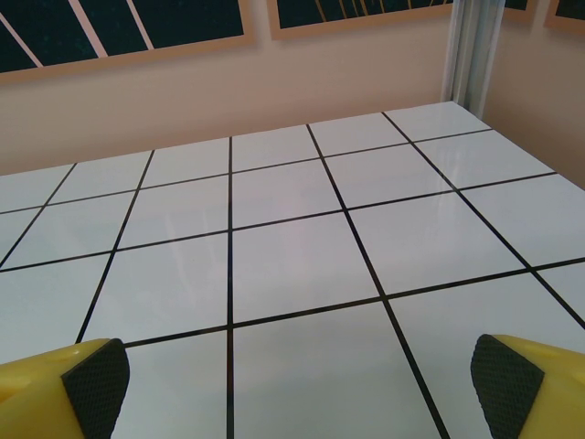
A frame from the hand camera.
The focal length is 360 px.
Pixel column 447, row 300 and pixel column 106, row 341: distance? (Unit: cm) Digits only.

20.2

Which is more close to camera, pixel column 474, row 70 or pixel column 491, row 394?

pixel column 491, row 394

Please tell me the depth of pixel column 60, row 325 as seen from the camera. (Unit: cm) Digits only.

24.7

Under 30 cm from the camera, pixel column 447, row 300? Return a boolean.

True

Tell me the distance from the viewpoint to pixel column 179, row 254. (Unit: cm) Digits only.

29.3

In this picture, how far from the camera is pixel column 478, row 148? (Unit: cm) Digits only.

37.3

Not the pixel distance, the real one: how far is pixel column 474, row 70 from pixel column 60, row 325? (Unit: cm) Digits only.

51.1

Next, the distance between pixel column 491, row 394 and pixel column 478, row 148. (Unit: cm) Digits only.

34.3

